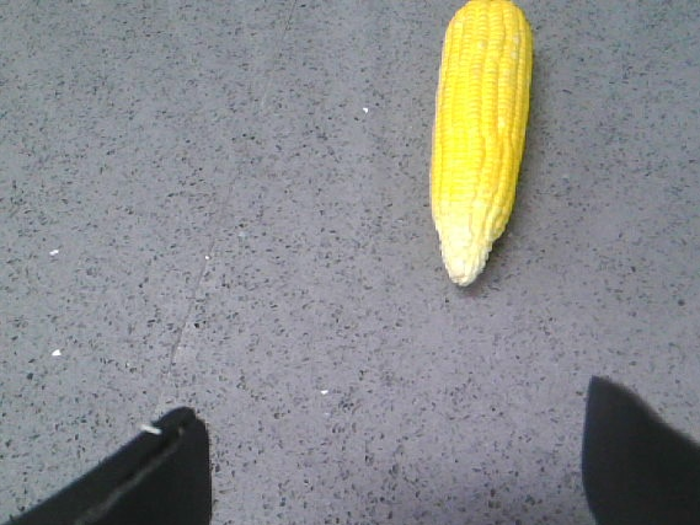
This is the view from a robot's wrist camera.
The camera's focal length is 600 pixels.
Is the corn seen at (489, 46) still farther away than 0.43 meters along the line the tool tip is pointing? no
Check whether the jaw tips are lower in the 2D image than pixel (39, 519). No.
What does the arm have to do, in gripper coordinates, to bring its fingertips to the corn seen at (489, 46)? The gripper should go 4.9 centimeters right, 7.4 centimeters up and 25.4 centimeters forward.
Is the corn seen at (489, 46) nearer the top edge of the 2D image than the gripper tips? Yes.
